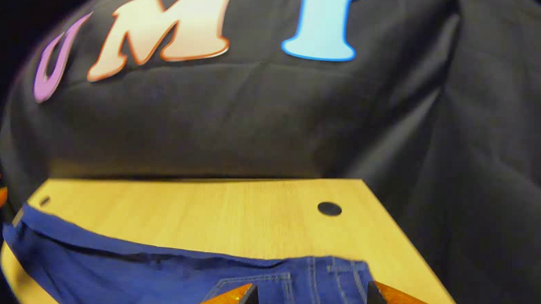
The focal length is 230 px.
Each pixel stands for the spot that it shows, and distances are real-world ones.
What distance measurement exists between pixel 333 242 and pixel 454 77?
0.721m

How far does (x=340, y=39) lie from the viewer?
47.9 centimetres

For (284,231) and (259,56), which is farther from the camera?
(259,56)

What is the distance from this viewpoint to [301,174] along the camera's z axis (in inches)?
25.04

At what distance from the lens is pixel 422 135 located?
2.016 ft

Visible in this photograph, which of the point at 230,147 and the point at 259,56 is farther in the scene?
the point at 230,147

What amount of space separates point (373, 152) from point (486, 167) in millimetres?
372

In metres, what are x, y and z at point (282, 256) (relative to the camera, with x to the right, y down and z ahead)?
(0.014, 0.193, 0.325)

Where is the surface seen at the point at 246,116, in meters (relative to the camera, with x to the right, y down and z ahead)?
(-0.062, -0.101, 0.546)

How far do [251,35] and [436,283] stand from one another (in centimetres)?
70.3

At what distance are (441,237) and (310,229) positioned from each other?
55.4 cm

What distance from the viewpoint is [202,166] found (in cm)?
59.8

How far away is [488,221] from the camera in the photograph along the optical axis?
0.361 m

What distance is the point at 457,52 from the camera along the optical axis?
0.491 metres

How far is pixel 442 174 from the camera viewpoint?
0.575 metres

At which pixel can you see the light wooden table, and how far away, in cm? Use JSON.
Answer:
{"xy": [219, 209], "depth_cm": 46.3}

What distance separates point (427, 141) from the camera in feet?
2.037

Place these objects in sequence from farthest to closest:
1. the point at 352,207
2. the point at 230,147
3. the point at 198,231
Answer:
the point at 230,147, the point at 352,207, the point at 198,231
